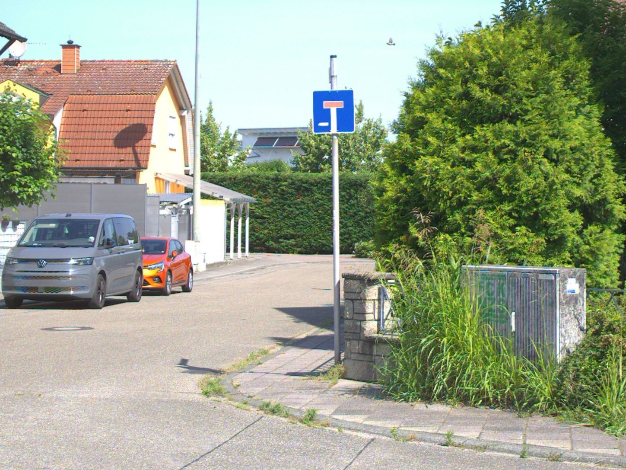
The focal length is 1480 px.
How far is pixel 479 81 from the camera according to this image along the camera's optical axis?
58.0 ft

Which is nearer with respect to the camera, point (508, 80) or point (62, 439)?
point (62, 439)

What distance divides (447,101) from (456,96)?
13cm

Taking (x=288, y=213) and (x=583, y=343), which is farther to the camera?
(x=288, y=213)

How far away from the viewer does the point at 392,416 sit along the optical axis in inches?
460

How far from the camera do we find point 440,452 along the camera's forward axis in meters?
10.1

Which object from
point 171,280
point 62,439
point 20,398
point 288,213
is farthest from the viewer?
point 288,213

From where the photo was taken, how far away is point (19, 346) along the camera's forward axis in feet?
61.2

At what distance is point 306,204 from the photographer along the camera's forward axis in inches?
3003

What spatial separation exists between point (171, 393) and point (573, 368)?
13.1ft

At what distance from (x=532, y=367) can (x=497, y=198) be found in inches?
218

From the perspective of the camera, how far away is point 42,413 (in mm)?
12024

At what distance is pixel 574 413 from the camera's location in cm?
1121

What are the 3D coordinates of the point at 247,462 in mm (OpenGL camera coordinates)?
(-420, -1441, -9487)

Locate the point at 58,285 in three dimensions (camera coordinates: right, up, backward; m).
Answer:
(-4.86, -0.95, -28.21)

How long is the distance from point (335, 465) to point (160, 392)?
4508mm

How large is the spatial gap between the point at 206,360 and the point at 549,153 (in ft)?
15.3

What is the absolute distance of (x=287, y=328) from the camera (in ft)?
78.2

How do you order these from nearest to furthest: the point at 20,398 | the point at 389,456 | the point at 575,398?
1. the point at 389,456
2. the point at 575,398
3. the point at 20,398

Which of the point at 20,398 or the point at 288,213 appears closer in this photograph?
the point at 20,398

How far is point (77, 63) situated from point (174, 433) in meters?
53.0

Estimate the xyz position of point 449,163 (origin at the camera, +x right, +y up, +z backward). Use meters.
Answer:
(1.59, 0.83, -17.27)

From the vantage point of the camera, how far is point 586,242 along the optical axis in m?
17.2
